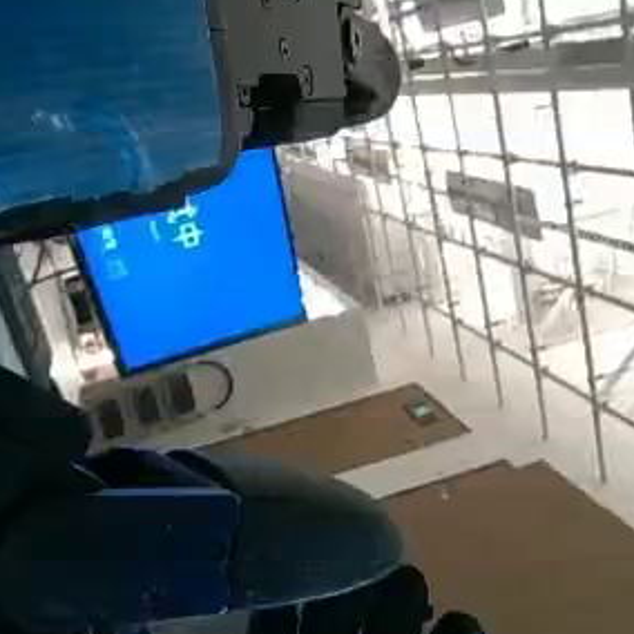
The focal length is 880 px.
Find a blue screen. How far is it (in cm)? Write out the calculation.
Location: (195, 264)
Edges: (95, 296), (290, 231)
Size in pixels = √((290 - 95)² + (296 - 231)²) = 206 px
Real size ≈ 33.6 cm
Distance from the camera = focal length × real size / size in pixels = 880 × 33.6 / 206 = 143.5 cm
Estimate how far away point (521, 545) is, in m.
3.253
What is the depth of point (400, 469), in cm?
392.2
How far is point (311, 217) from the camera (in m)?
5.197
